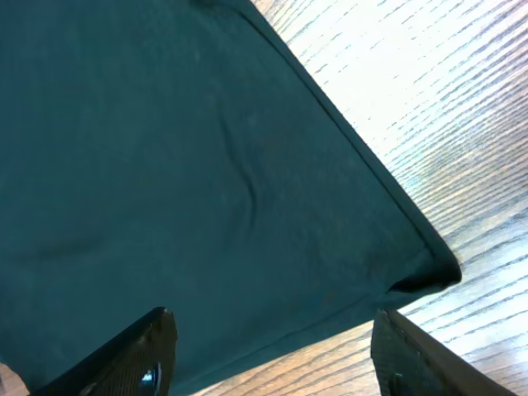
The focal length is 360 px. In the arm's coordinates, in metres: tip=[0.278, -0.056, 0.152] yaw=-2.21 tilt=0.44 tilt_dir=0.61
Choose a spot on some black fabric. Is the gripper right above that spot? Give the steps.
Black fabric: pixel (155, 175)
Going straight down, the gripper lands at: (374, 185)
Gap right in the picture: about -0.191 m
Gap up in the picture: about -0.013 m (measured parallel to the ground, though from here the point appears above the landing spot)
Picture right, in the arm's axes = (cos(yaw), sin(yaw)) = (cos(-2.21), sin(-2.21)) = (-0.597, -0.803)
Picture up, in the arm's axes = (-sin(yaw), cos(yaw)) = (0.803, -0.597)
Move = gap right * picture right + gap up * picture up = -0.191 * (-0.597, -0.803) + (-0.013) * (0.803, -0.597) = (0.104, 0.161) m
Goal = tip + move = (0.278, -0.056) + (0.104, 0.161) = (0.382, 0.105) m
Length of the move = sqrt(0.104^2 + 0.161^2) = 0.192 m
Lined up (within 0.02 m)? 0.192 >= 0.02, so no
